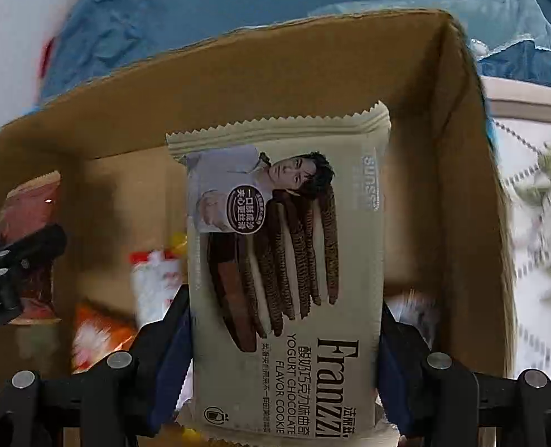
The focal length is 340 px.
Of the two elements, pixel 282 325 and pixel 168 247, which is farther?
pixel 168 247

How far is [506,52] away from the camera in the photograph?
0.326 meters

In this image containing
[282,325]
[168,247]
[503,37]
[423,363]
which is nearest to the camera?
[423,363]

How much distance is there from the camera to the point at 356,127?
90 millimetres

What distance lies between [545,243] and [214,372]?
0.194 meters

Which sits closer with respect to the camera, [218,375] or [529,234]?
[218,375]

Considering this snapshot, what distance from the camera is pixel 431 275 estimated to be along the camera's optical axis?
0.636ft

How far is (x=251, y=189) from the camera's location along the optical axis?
9.7 centimetres

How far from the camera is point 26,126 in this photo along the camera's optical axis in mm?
213

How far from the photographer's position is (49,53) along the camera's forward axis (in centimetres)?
74.6

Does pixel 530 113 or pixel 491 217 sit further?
pixel 530 113

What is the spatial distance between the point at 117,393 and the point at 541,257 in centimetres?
21.5

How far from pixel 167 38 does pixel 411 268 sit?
2.506ft

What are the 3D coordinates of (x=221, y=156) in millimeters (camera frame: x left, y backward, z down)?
(16, -99, -19)

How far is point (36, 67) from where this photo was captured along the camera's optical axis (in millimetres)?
724

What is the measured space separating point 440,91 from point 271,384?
0.155 metres

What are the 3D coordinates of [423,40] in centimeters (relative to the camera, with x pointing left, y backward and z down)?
(-6.7, -13.0, -8.2)

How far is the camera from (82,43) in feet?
2.406

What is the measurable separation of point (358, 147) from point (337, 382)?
6.7 centimetres

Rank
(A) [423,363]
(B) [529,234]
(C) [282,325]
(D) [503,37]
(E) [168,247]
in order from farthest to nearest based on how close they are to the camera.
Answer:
(D) [503,37] > (E) [168,247] > (B) [529,234] > (C) [282,325] > (A) [423,363]

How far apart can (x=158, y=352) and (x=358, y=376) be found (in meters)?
0.056

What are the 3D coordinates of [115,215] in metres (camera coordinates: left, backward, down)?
(0.139, -0.279, -0.005)

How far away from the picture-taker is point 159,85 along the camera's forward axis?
0.578 feet
